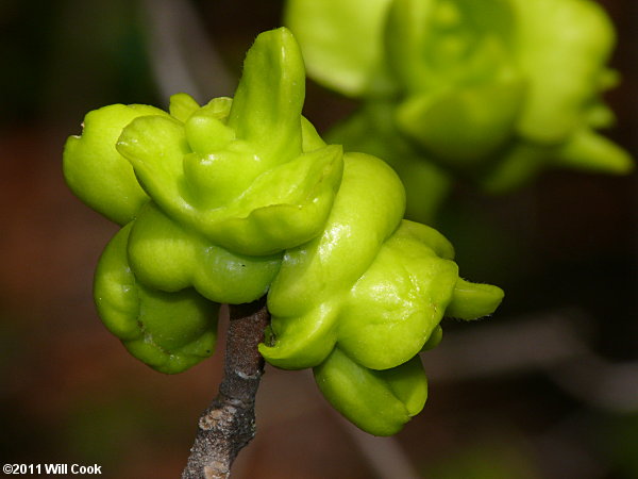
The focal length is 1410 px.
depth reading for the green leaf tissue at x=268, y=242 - 131 millimetres.
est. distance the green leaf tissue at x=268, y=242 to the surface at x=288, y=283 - 6 millimetres.
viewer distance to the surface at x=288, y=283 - 135 millimetres.
